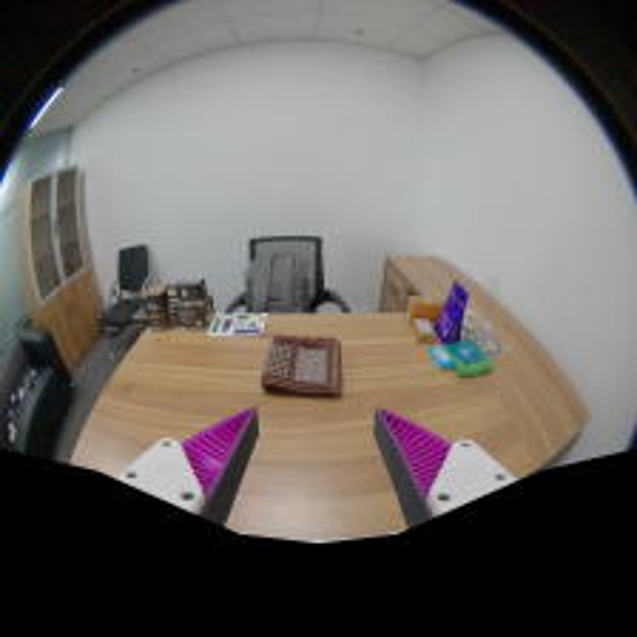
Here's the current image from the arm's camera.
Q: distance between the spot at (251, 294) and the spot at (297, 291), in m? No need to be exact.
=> 0.23 m
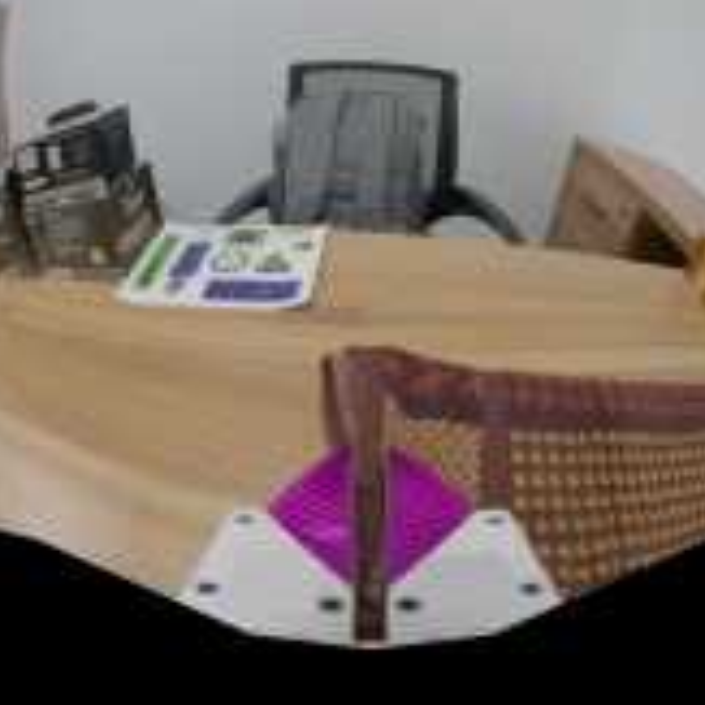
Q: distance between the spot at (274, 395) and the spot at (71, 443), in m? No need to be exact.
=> 0.16 m
